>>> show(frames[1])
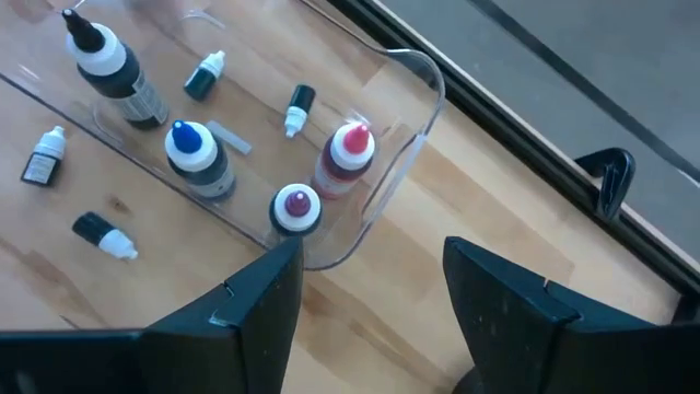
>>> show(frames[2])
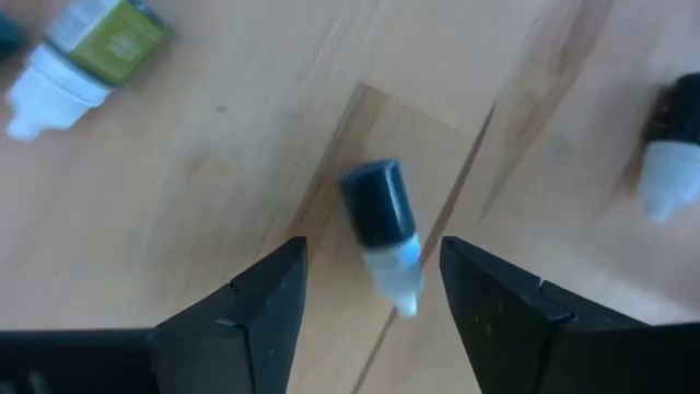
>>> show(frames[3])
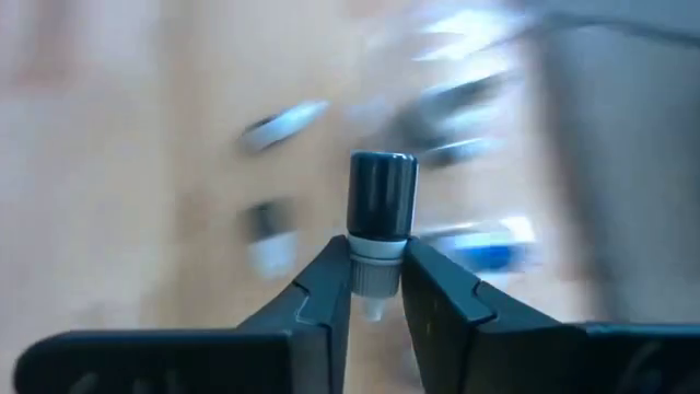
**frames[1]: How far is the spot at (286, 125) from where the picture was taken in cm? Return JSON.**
{"answer_cm": 31.6}

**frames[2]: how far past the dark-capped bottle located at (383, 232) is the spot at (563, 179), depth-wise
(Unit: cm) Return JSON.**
{"answer_cm": 2.2}

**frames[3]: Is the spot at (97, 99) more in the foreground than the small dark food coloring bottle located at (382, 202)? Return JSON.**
{"answer": false}

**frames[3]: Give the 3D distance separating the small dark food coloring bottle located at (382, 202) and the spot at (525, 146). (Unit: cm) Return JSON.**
{"answer_cm": 28.9}

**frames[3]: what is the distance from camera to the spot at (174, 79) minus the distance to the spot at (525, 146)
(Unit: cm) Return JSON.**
{"answer_cm": -9.9}

